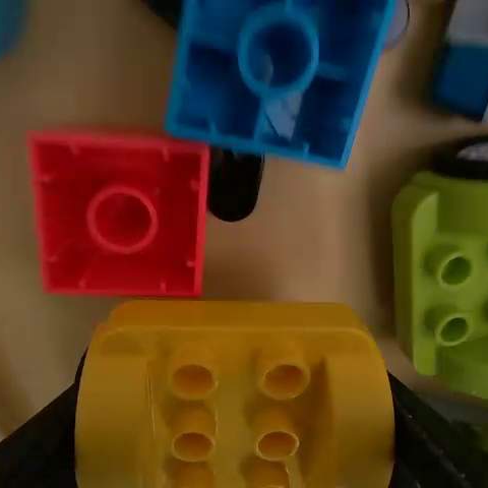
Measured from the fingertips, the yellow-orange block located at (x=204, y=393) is 1 inch away.
